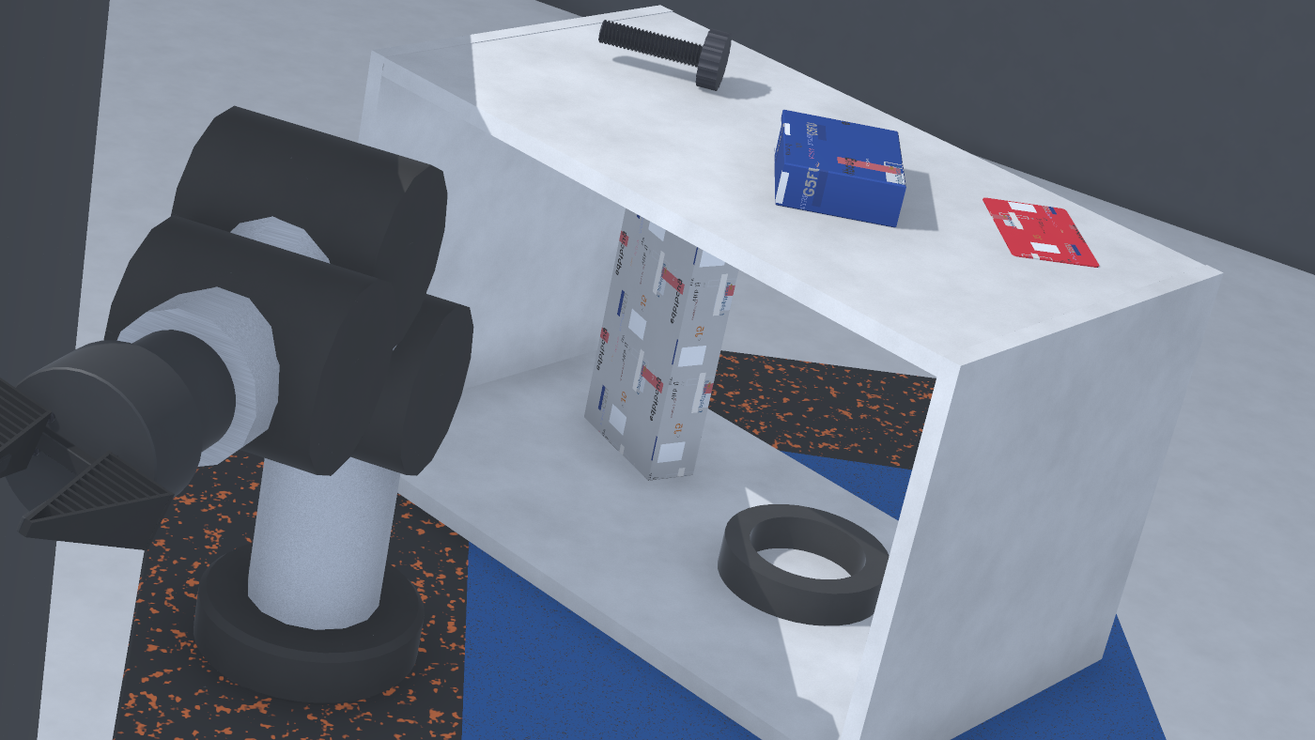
(1) I want to know how far the bolt located at (x=676, y=51) is from the camera. Use m.
Solution: 1.62 m
(2) How far does the box located at (x=839, y=168) lie from the point of view of this shot, in m?
Solution: 1.47 m
(3) I'd like to know which is nearer the camera: the surface at (x=69, y=233) or the surface at (x=303, y=441).
Solution: the surface at (x=303, y=441)
(4) Work out whether the surface at (x=1010, y=455) or the surface at (x=754, y=421) is the more distant one.
Solution: the surface at (x=754, y=421)
(5) When you look at this picture and think about how far things are from the camera, which would you say is nearer, the surface at (x=1228, y=671) or the surface at (x=572, y=360)?
Solution: the surface at (x=572, y=360)
(6) Calculate the distance from the bolt located at (x=676, y=51) to the surface at (x=69, y=233). Use m.
Solution: 0.42 m
(7) Tell me the distance from the viewpoint to the surface at (x=751, y=550). Use m.
Solution: 1.59 m
